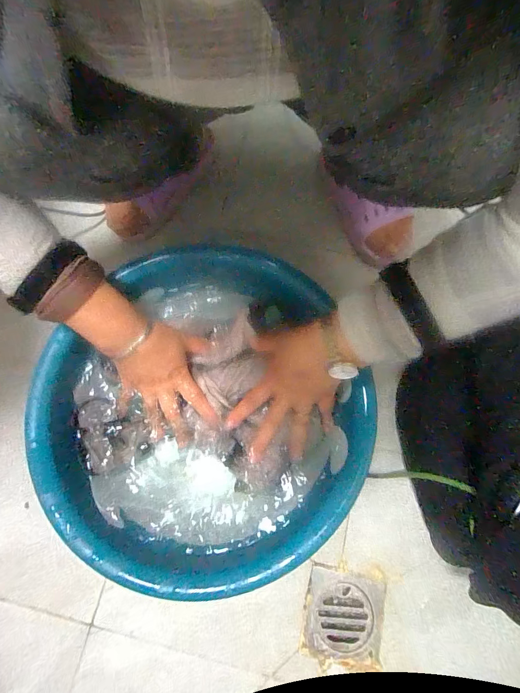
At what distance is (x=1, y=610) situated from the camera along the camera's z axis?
43.6 cm

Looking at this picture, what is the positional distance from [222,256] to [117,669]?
1.755ft

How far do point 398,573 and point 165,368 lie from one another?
15.80 inches

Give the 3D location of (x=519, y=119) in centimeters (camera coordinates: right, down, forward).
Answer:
(13.9, -12.2, 18.6)

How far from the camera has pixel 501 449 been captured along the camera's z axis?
1.197 ft

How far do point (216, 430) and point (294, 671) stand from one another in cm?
30.8

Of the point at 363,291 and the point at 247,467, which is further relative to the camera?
the point at 363,291

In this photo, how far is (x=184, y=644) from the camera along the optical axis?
0.433m

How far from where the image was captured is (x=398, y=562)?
1.489 ft

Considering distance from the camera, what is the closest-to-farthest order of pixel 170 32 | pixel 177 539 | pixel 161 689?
pixel 170 32
pixel 177 539
pixel 161 689

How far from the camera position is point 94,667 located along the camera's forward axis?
1.398 feet

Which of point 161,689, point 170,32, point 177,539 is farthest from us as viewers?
point 161,689

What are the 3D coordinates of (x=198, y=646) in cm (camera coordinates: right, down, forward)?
(-7.7, 37.5, 43.3)

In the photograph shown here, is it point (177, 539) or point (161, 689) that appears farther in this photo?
point (161, 689)

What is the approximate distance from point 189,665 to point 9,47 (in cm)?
60.4

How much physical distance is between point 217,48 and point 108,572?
43.3 centimetres

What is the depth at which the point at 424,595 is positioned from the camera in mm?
442

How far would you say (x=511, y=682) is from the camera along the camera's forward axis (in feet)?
1.386

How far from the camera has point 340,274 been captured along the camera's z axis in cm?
56.7

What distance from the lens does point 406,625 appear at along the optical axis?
0.436 metres

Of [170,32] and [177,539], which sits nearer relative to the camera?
[170,32]

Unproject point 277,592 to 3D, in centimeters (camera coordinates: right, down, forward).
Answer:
(2.3, 32.2, 45.2)
